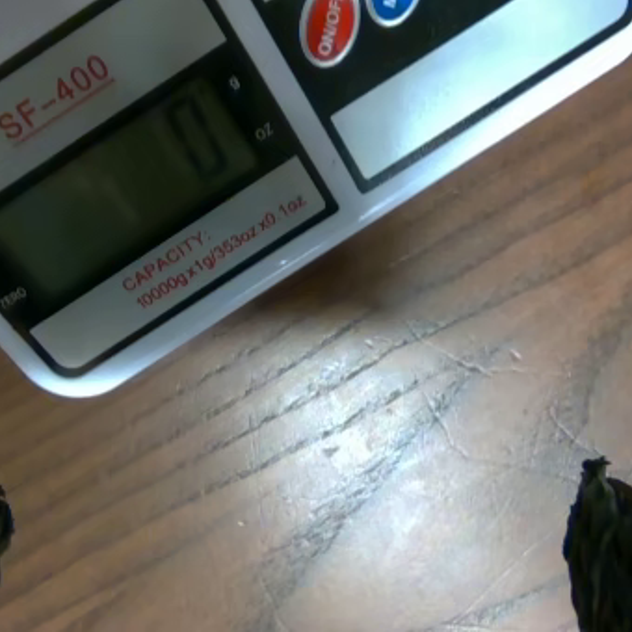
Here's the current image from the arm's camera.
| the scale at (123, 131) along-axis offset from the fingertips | 4cm |
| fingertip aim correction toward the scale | 3cm left, 5cm up |
